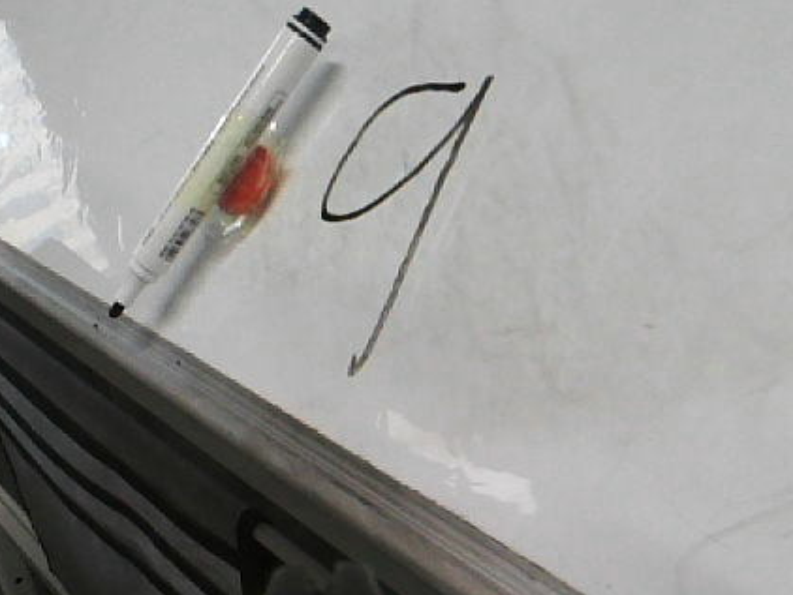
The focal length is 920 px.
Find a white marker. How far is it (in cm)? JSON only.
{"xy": [299, 44], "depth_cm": 33.0}
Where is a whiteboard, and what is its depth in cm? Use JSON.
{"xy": [641, 365], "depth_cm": 23.7}
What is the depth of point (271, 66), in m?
0.336
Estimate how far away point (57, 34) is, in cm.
51.6
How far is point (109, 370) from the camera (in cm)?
39.7
